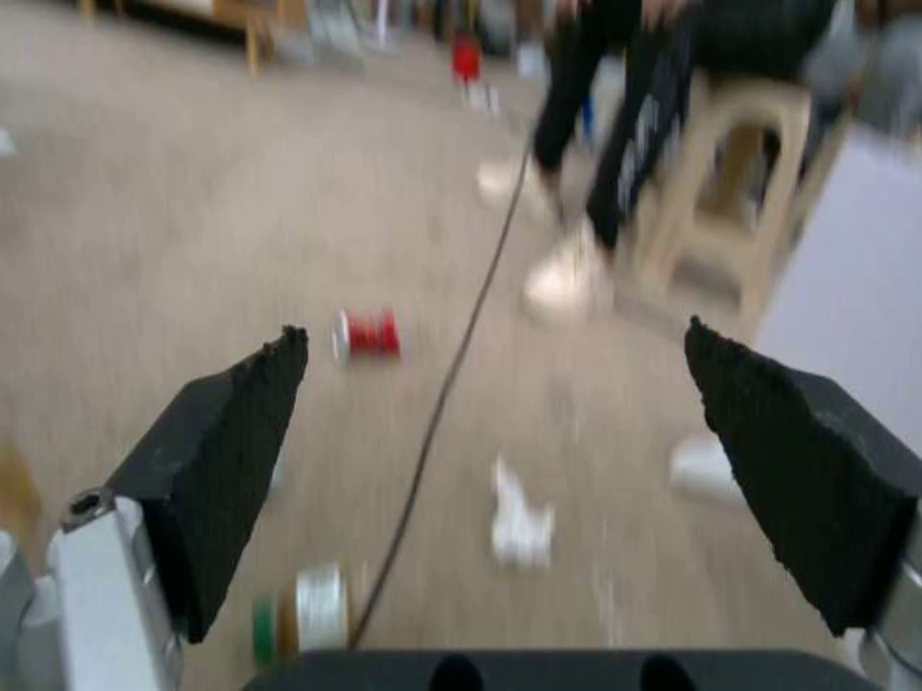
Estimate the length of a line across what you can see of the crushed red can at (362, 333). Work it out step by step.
True span ≈ 10.8 cm
Opposite edges: (332, 337), (397, 330)
Span in the image = sqrt((397 - 332)^2 + (337 - 330)^2) = 65 px
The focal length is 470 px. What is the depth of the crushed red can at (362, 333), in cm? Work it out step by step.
Distance = focal length * true span / span in the image = 470 * 10.8 / 65 = 78.1 cm
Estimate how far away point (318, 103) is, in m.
1.863
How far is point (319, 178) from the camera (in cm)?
131.7
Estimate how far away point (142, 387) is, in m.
0.640
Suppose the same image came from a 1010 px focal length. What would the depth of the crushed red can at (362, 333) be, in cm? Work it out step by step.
Distance = focal length * true span / span in the image = 1010 * 10.8 / 65 = 167.8 cm
